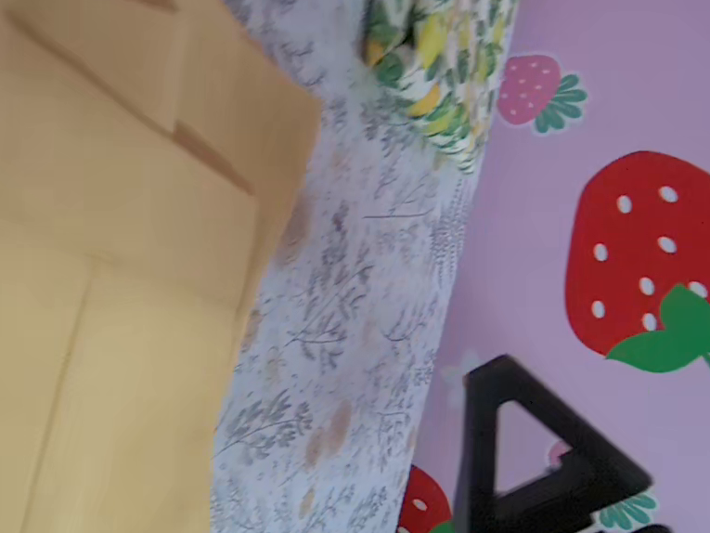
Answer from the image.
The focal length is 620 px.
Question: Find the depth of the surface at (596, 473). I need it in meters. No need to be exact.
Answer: 0.24m

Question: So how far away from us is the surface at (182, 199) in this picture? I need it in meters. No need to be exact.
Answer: 0.21m

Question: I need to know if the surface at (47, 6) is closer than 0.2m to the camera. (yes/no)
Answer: Yes

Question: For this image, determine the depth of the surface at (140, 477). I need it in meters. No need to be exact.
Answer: 0.22m

